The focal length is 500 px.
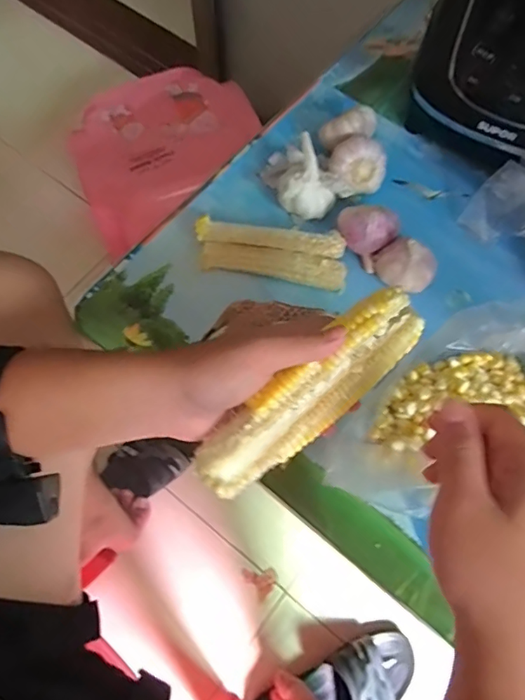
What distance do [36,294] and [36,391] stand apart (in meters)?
0.132

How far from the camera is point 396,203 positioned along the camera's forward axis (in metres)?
0.502

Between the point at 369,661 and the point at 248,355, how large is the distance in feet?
2.173

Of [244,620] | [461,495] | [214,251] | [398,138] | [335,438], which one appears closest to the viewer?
[461,495]

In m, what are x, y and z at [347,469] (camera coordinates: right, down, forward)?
(0.062, 0.087, 0.367)

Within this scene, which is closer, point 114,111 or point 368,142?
point 368,142

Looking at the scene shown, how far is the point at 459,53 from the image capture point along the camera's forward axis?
16.95 inches

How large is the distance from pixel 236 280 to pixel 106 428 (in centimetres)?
20.6

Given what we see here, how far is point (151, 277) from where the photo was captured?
470mm

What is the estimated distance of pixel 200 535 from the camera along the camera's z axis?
86.4cm

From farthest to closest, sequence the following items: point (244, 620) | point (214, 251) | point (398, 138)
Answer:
point (244, 620) → point (398, 138) → point (214, 251)

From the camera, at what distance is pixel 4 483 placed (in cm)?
31.3

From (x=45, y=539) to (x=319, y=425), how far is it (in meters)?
0.239

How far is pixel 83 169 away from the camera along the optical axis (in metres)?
0.844

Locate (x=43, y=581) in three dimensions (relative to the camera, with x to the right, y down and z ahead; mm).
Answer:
(-172, 182, 395)

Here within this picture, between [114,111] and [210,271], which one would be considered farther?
[114,111]

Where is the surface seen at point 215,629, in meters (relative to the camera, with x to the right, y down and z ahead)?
(-0.077, 0.454, 0.815)

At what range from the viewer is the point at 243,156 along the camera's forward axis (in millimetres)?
520

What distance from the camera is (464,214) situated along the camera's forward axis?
1.605 feet

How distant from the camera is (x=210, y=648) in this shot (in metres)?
0.806

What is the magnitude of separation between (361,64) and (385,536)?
1.660ft

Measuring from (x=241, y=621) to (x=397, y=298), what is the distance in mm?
692

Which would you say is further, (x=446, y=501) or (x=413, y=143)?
(x=413, y=143)
